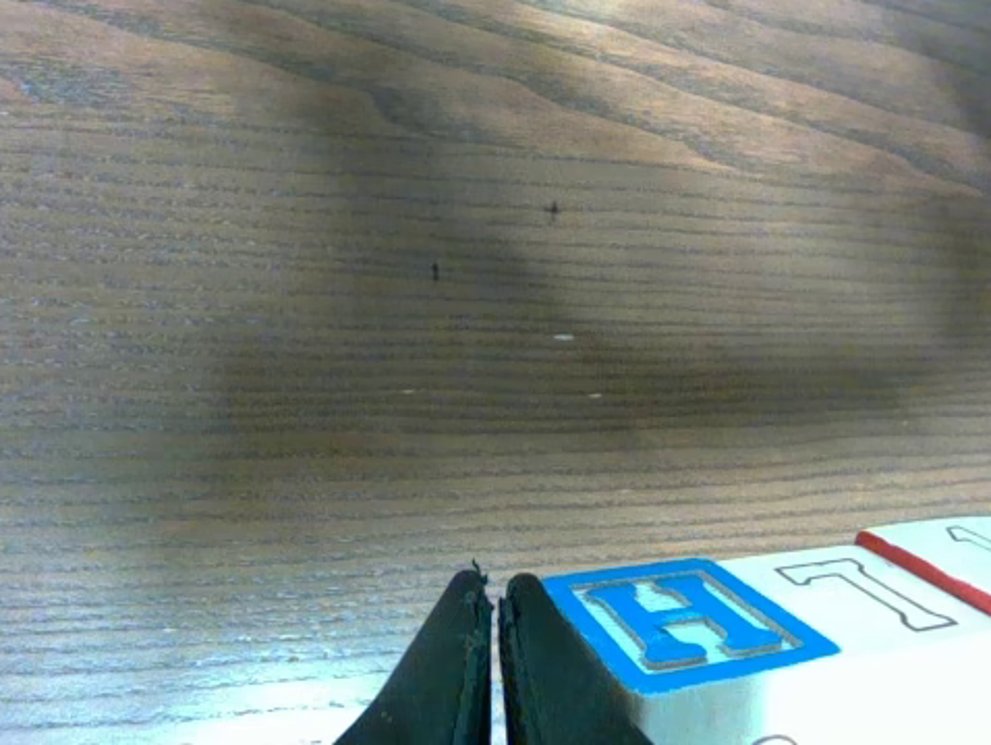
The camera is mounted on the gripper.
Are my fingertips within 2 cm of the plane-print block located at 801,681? no
